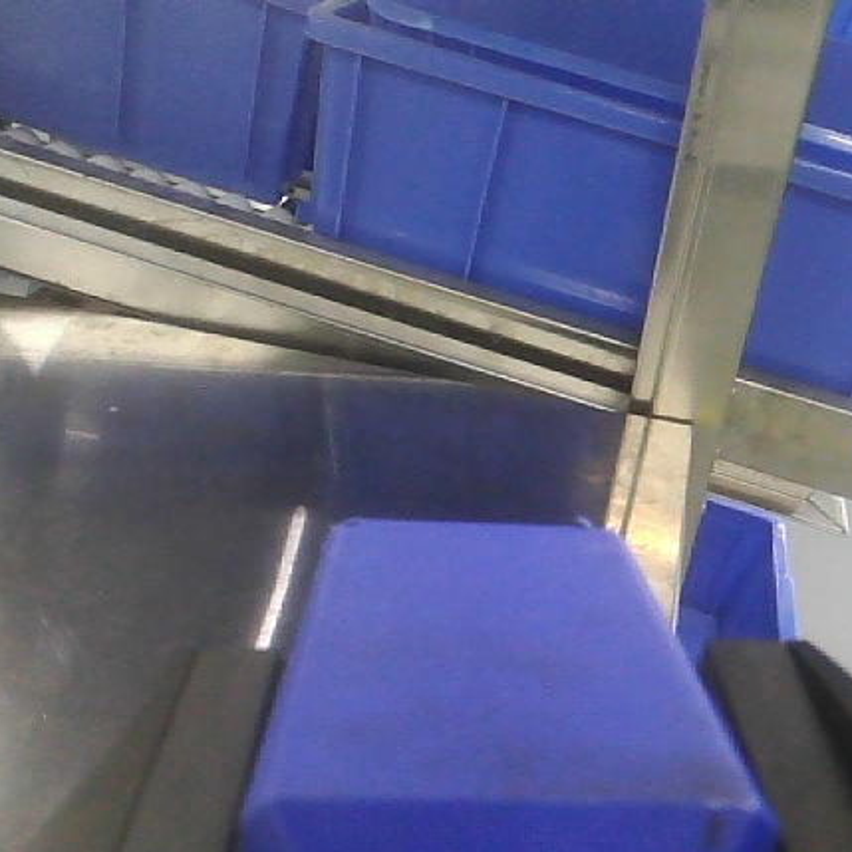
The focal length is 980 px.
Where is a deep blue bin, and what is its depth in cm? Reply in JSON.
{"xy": [499, 769], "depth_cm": 7.8}
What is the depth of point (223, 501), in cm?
52.9
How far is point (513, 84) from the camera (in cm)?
62.3
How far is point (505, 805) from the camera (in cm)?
7.4
